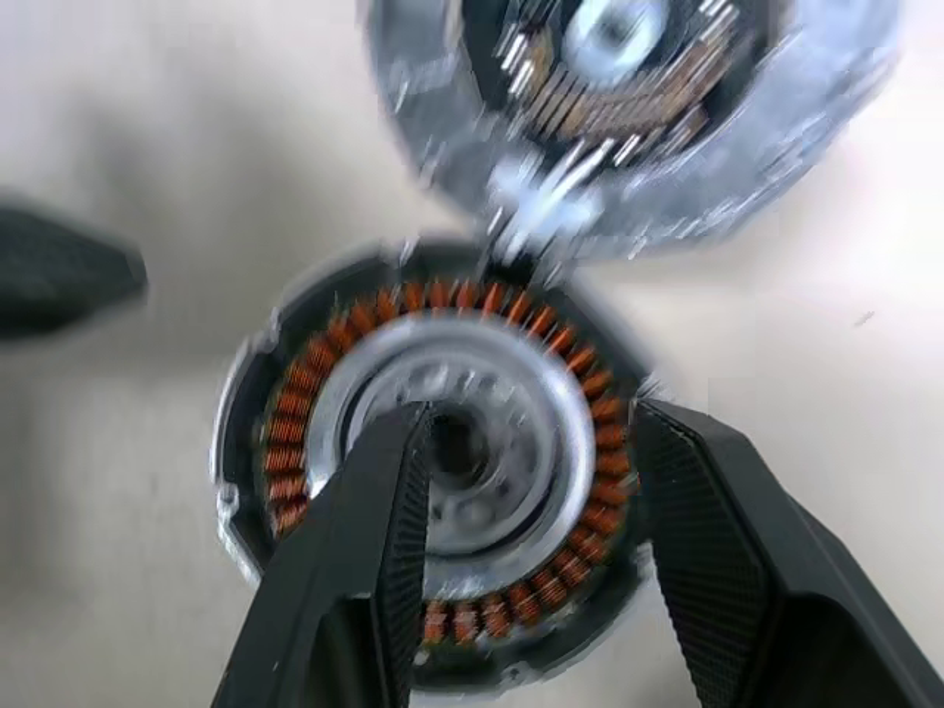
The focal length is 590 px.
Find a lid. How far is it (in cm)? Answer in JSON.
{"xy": [598, 129], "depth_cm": 11.9}
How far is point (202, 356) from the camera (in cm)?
14.9
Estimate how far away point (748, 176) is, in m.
0.117
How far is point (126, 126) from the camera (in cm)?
16.8
